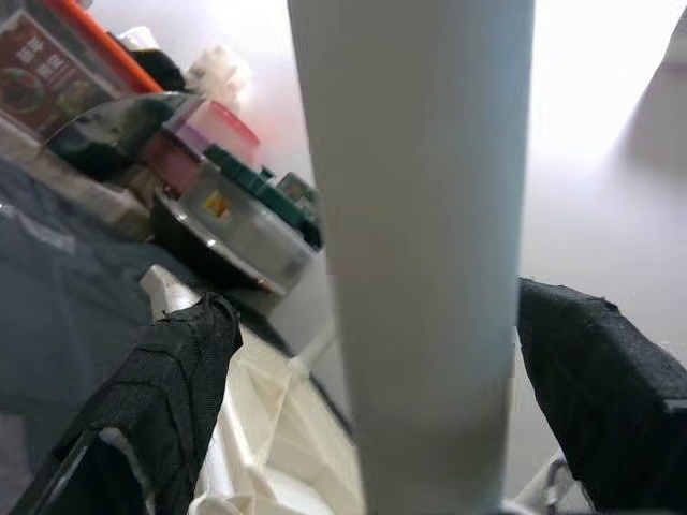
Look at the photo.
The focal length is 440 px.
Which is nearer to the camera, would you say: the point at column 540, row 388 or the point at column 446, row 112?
The point at column 446, row 112
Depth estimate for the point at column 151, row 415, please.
6.3cm
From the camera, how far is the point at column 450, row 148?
6.6cm
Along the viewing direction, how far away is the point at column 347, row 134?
6.8cm
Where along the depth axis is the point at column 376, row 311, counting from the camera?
7.6cm
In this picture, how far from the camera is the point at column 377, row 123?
6.5cm
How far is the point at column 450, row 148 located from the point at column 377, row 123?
1.2cm
